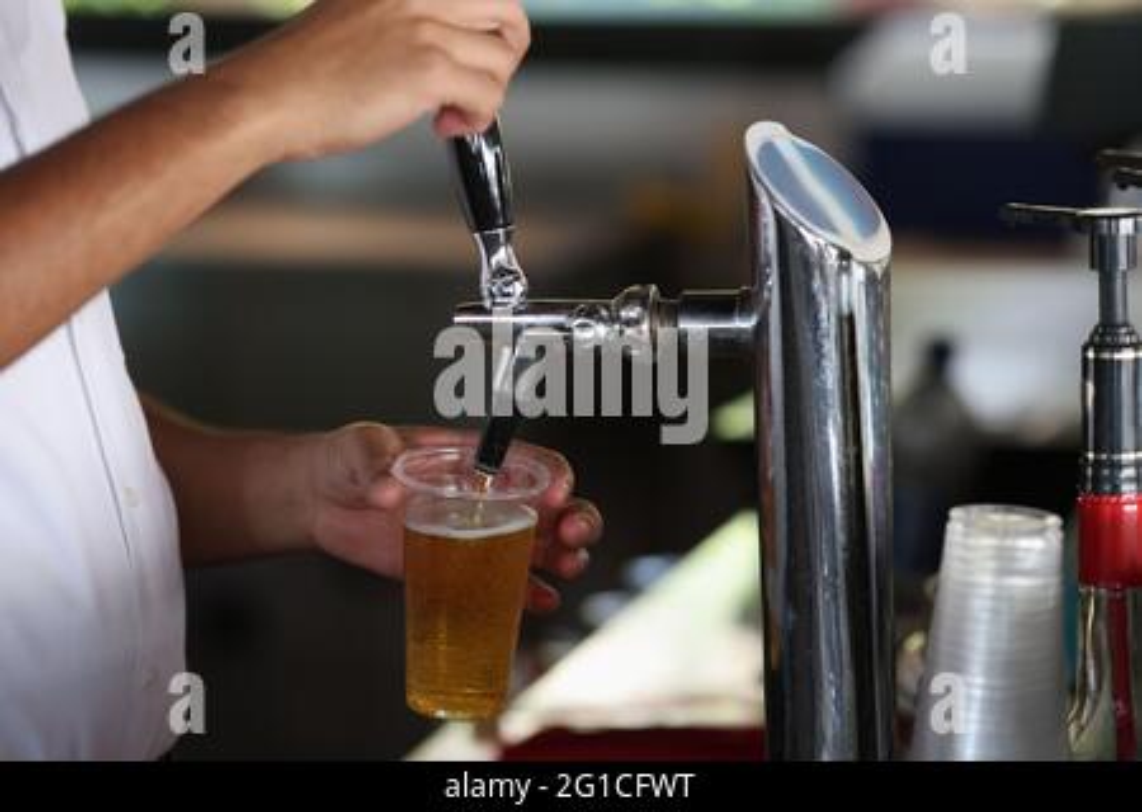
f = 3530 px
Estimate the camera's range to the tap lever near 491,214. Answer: Approx. 1.94 meters.
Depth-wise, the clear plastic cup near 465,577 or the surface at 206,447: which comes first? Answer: The clear plastic cup near 465,577.
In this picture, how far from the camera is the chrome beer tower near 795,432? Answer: Approx. 1.94 meters.
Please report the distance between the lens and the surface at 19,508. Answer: Approx. 2.31 meters.
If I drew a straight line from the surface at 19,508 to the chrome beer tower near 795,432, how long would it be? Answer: Approx. 0.61 meters.
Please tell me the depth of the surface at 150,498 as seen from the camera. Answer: Approx. 2.40 meters.
